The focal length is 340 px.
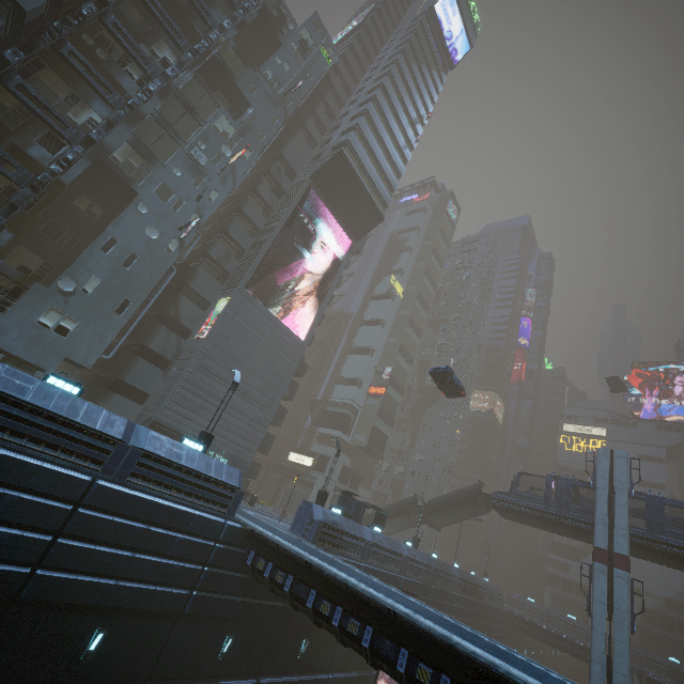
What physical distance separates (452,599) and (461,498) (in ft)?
29.9

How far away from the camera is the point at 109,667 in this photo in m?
12.3

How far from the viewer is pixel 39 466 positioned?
426 inches

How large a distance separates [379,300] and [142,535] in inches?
2145

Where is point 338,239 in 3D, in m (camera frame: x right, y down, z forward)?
(-0.48, -13.13, 44.00)

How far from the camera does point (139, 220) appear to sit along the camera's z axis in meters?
24.7

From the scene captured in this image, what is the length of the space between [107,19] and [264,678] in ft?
129

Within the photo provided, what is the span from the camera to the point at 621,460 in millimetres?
28766

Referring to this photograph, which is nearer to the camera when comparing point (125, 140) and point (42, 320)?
point (42, 320)

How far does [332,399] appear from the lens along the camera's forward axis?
55531mm

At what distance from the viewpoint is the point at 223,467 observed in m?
16.5

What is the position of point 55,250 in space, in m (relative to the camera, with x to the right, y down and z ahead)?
(-20.64, -6.57, 24.59)

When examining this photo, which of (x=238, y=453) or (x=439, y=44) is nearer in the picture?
(x=238, y=453)

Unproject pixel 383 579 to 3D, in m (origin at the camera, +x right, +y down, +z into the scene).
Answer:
(2.96, 17.12, 24.62)

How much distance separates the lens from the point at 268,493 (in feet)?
170

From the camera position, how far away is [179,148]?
88.9 feet

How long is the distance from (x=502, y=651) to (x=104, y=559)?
1389 cm

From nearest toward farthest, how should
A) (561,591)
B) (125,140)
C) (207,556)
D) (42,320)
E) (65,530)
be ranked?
(65,530)
(207,556)
(42,320)
(125,140)
(561,591)

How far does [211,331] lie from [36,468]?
16796mm

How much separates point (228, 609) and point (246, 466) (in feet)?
45.9

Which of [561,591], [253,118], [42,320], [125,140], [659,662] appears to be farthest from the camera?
[561,591]

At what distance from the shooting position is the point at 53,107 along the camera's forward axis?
19.7 m
